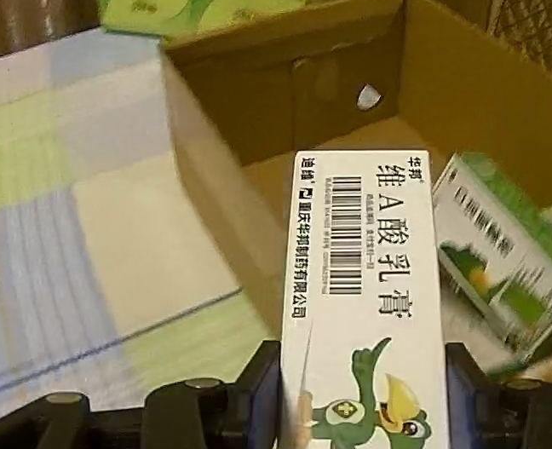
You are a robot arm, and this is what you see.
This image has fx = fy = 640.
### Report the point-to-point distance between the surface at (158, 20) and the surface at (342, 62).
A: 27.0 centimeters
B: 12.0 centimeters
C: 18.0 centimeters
A

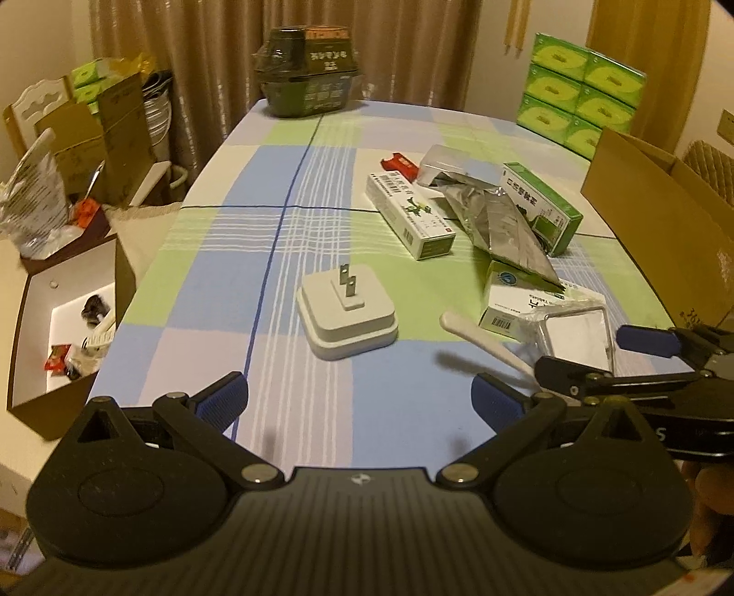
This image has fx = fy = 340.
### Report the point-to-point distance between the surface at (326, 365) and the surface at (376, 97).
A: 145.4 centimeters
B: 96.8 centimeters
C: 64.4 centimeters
A

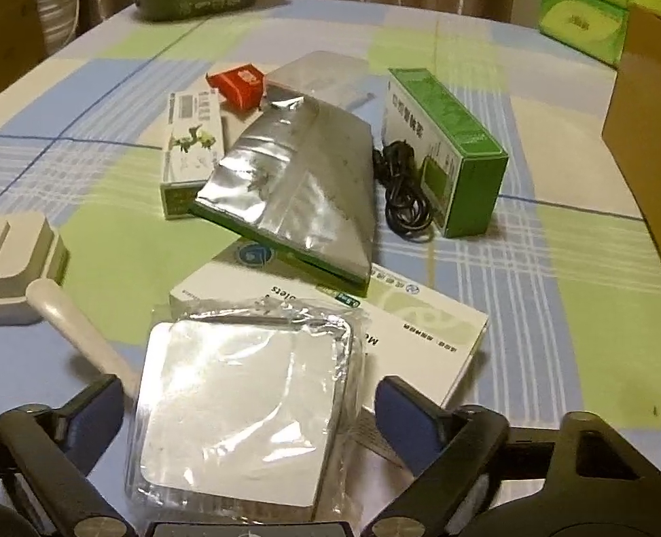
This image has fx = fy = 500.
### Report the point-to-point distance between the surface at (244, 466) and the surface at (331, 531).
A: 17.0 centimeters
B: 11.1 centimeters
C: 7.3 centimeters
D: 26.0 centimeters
C

